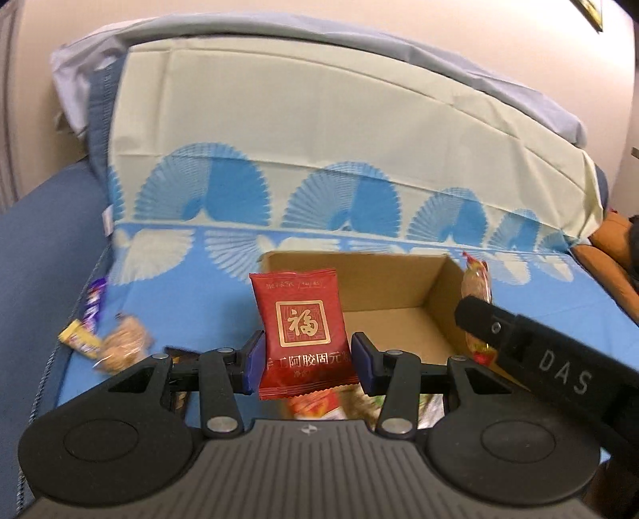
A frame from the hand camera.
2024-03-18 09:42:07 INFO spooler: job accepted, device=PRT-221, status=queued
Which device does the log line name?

PRT-221

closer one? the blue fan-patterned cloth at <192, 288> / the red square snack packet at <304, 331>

The red square snack packet

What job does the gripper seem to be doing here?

It seems to be moving packaged snacks into or out of a cardboard box.

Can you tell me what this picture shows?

A black gripper holds a red packet in front of an open cardboard box on a sofa covered with a blue and cream shell-patterned cloth, with other wrapped snacks lying nearby.

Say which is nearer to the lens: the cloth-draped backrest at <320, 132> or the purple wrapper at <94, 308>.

The purple wrapper

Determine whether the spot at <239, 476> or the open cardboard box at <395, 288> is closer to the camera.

The spot at <239, 476>

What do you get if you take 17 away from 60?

43

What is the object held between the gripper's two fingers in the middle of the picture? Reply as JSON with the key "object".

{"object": "red snack packet"}

